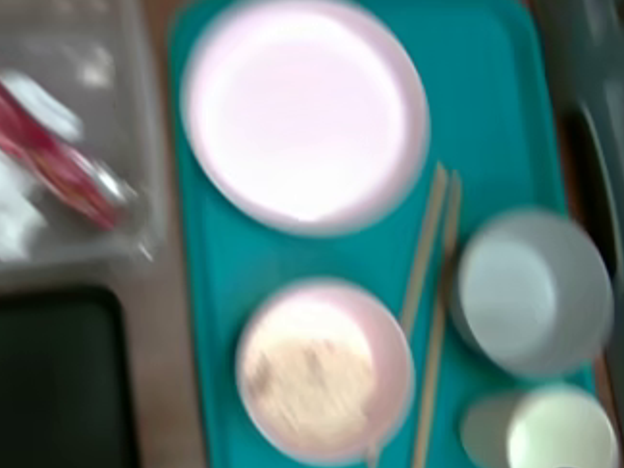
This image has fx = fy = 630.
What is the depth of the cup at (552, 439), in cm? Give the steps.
Physical size ≈ 9.0 cm
Endpoints: (475, 461), (610, 423)
Size in the image = √((610 - 475)² + (461 - 423)²) = 140 px
Depth = focal length · physical size / size in the image = 630 · 9.0 / 140 = 40.5 cm
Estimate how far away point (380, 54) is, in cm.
48.9
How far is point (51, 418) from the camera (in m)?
0.437
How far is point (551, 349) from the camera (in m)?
0.478
